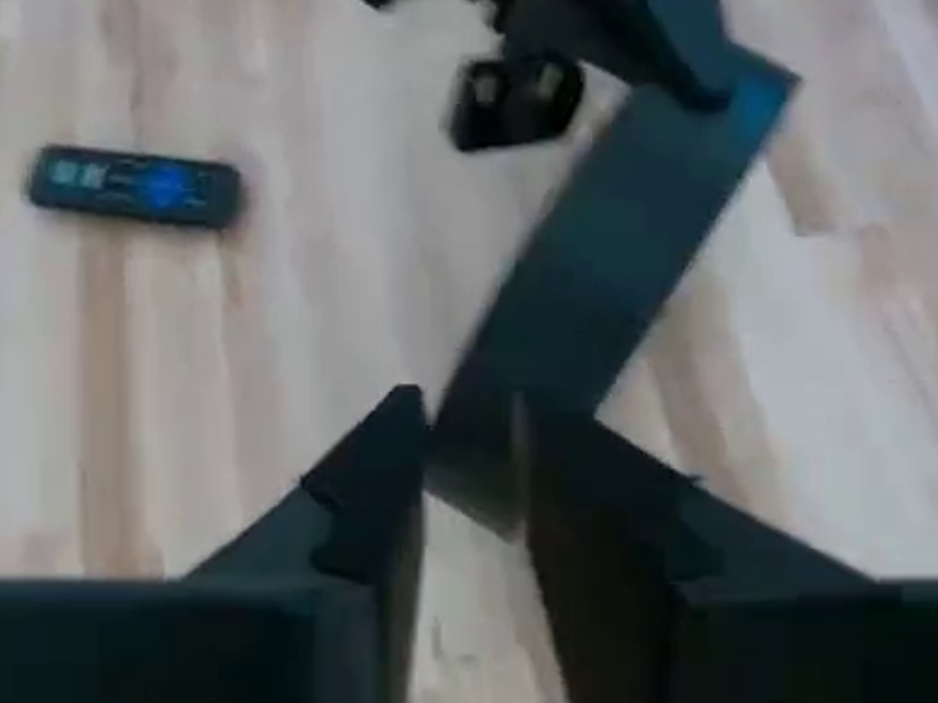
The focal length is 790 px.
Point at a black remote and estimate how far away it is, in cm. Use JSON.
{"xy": [182, 192], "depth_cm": 46.5}
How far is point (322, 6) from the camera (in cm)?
52.1
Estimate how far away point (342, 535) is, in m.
0.06
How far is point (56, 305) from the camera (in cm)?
46.1
